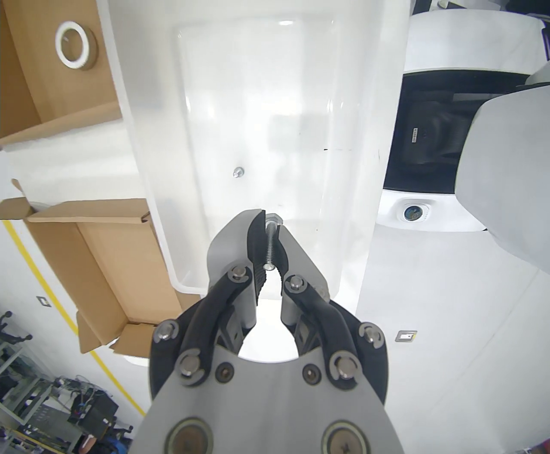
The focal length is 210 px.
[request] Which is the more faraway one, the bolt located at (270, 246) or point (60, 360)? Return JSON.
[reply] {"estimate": "point (60, 360)"}
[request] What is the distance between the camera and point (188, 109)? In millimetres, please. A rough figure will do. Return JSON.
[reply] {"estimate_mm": 244}
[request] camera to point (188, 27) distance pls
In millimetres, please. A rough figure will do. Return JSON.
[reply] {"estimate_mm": 205}
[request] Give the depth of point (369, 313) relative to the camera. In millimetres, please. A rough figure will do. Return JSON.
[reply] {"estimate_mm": 1301}
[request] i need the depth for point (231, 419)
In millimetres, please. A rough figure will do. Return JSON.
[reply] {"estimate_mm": 50}
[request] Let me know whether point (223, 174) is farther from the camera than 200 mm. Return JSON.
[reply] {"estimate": true}
